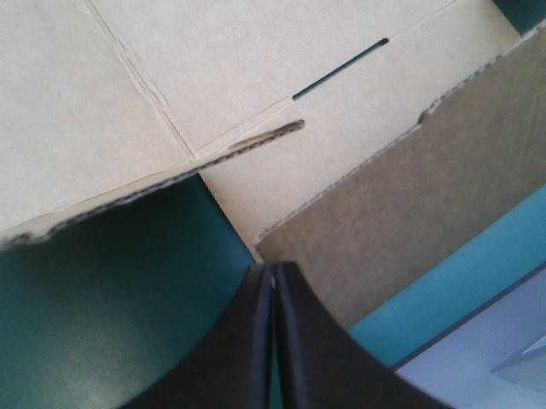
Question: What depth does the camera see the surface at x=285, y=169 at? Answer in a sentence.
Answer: From where the picture was taken, the surface at x=285, y=169 is about 8.3 in away.

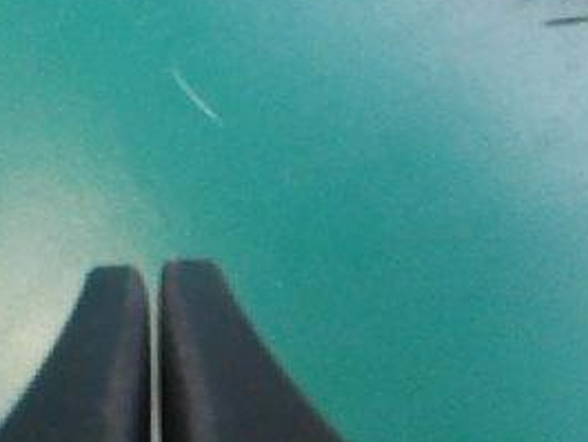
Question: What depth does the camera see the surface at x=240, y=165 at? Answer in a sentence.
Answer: From where the picture was taken, the surface at x=240, y=165 is about 10.5 in away.

